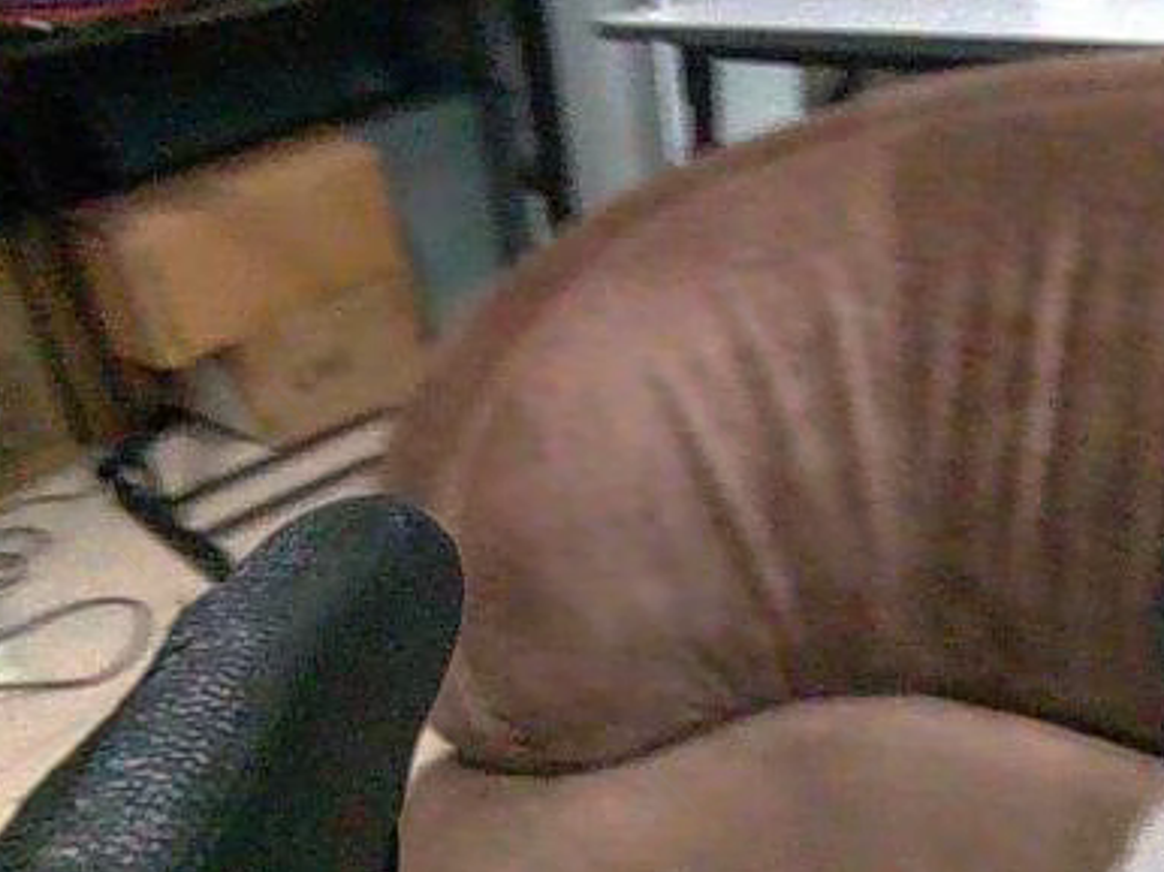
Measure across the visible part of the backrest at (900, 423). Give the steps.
True span ≈ 36.6 cm
Opposite edges: (889, 97), (910, 688)
Span in the image = √((910 - 889)² + (688 - 97)²) = 591 px
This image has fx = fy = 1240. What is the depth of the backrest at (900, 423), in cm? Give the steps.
Depth = focal length × true span / span in the image = 1240 × 36.6 / 591 = 76.8 cm
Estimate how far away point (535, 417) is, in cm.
68.6
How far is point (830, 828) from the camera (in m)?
0.664
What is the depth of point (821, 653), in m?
0.769
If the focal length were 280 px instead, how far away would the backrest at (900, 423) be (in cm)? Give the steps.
Depth = focal length × true span / span in the image = 280 × 36.6 / 591 = 17.3 cm
